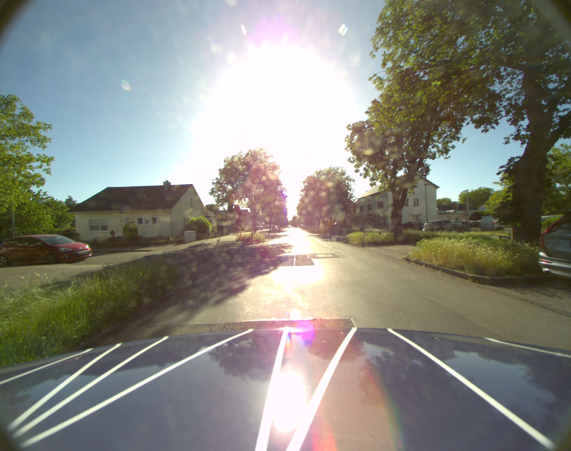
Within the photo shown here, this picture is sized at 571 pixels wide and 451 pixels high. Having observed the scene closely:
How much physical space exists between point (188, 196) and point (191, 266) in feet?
61.8

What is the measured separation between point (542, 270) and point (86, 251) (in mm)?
17741

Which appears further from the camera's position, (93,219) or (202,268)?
(93,219)

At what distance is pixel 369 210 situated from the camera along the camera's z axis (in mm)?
41008

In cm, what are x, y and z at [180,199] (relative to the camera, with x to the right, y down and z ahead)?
(-1221, -320, 2305)

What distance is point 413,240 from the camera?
13373 millimetres

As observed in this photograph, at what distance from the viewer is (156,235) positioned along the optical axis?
21.8 meters

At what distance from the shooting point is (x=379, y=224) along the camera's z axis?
1595 inches

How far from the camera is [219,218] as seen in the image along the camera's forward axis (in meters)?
34.2

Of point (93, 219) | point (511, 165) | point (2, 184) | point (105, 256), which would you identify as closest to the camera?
point (511, 165)

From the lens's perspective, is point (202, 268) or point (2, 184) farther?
point (2, 184)

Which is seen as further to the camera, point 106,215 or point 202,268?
point 106,215

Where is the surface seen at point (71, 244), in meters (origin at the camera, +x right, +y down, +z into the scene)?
(-11.87, 0.92, 11.08)

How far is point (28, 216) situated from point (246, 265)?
90.5 ft

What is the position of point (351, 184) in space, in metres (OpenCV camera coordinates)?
(11.48, -7.74, 35.77)

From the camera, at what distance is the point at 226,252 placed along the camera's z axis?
12776mm

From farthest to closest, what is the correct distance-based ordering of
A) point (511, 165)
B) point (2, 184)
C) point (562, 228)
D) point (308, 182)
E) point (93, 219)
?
1. point (308, 182)
2. point (93, 219)
3. point (2, 184)
4. point (511, 165)
5. point (562, 228)

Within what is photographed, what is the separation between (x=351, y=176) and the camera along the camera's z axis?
32688 millimetres

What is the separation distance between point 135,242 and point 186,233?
13.1 feet

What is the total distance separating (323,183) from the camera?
3223 cm

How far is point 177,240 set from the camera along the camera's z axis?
63.6ft

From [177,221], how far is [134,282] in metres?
20.1

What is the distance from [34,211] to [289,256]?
2823 cm
